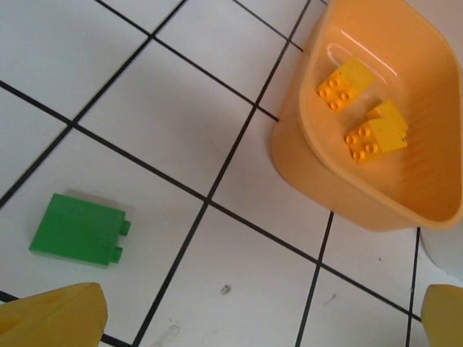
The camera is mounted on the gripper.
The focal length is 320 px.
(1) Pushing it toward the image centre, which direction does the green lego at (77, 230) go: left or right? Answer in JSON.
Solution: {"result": "right"}
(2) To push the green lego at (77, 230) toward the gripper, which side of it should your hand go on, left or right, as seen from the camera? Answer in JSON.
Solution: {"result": "left"}
